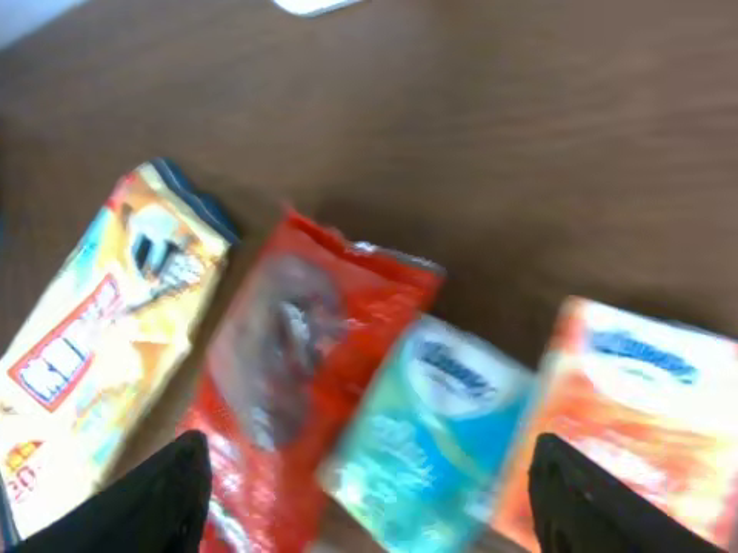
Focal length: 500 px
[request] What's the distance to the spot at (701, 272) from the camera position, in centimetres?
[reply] Roughly 16.0 centimetres.
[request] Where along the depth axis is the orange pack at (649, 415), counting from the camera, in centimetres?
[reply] Roughly 13.1 centimetres.
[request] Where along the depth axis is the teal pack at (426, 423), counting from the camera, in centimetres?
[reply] Roughly 16.3 centimetres.
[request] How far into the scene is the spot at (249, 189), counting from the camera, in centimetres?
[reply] Roughly 29.7 centimetres.
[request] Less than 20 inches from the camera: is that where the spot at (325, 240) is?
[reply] Yep.
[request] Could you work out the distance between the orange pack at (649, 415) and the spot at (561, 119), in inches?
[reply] Roughly 4.8 inches.
